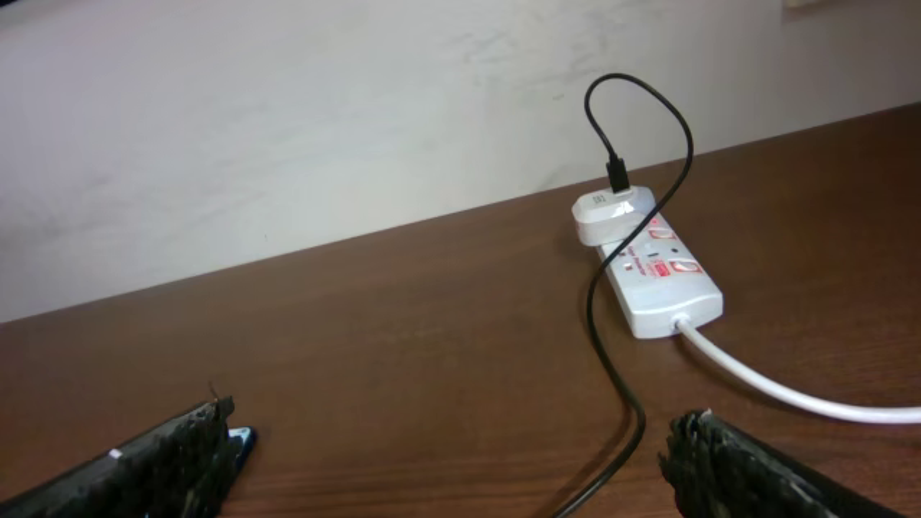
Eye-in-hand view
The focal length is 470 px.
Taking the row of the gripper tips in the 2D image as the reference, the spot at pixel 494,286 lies above it.
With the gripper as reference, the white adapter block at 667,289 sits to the right.
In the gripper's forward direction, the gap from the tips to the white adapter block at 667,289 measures 9.0 inches.
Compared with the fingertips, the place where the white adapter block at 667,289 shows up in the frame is higher.
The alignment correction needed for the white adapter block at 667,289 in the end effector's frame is 6.0 inches right and 3.6 inches down.
